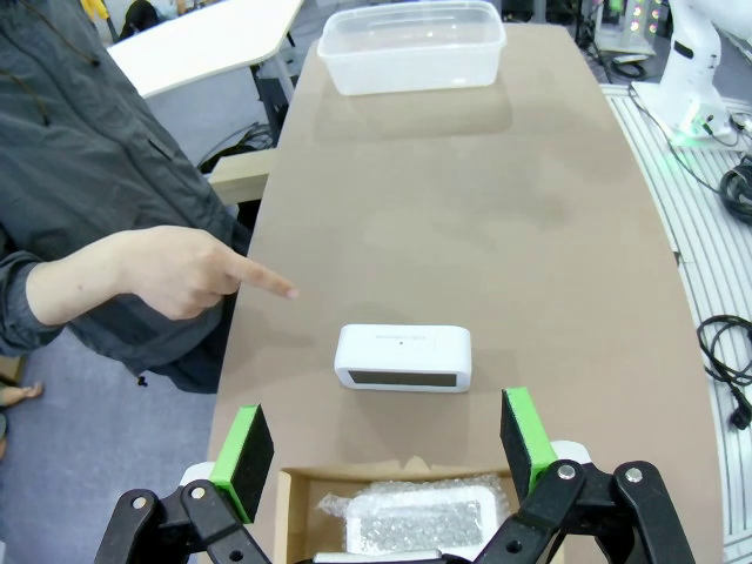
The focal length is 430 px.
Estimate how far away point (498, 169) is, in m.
0.597
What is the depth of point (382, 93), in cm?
73.1
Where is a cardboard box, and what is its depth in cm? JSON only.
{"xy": [295, 512], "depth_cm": 34.7}
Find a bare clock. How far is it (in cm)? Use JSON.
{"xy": [403, 358], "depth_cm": 40.2}
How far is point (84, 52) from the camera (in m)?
0.418
